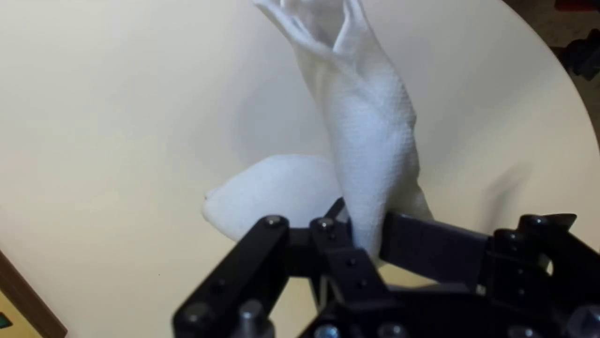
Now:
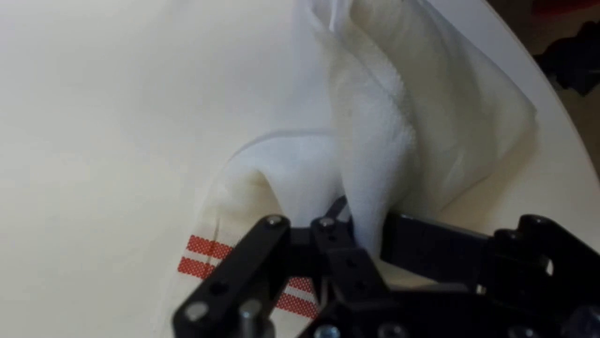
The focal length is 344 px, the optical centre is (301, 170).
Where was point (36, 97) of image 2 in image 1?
[289, 119]
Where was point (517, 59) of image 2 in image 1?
[557, 79]
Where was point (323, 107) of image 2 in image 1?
[447, 115]
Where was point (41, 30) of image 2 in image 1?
[297, 83]
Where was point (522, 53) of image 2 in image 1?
[560, 76]
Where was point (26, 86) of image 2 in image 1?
[285, 113]
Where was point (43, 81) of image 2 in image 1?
[294, 110]
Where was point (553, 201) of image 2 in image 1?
[571, 157]
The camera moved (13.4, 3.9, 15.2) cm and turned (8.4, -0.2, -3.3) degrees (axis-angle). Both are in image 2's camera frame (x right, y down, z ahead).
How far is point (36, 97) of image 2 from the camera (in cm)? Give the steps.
Match in image 1: (289, 119)
Lens distortion: small
Corrected for the turn = (289, 119) rotated by (-8.4, 0.2, 3.3) degrees = (292, 169)
Parallax in x = 292 - 36 = 256 px
Pixels from centre = 292 - 301 = -9 px
Depth = (focal length · move right - pixels from centre · move ahead) / parallax = (344 · 13.4 - (-9) · 15.2) / 256 = (4609.6 - (-136.8)) / 256 = 4746.4 / 256 = 18.5 cm
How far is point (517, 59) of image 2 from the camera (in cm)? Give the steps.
Match in image 1: (557, 79)
Lens distortion: small
Corrected for the turn = (557, 79) rotated by (-8.4, 0.2, 3.3) degrees = (556, 146)
Parallax in y = 146 - 59 = 87 px
Pixels from centre = 146 - 170 = -24 px
Depth = (focal length · move down - pixels from centre · move ahead) / parallax = (344 · 3.9 - (-24) · 15.2) / 87 = (1341.6 - (-364.8)) / 87 = 1706.4 / 87 = 19.6 cm
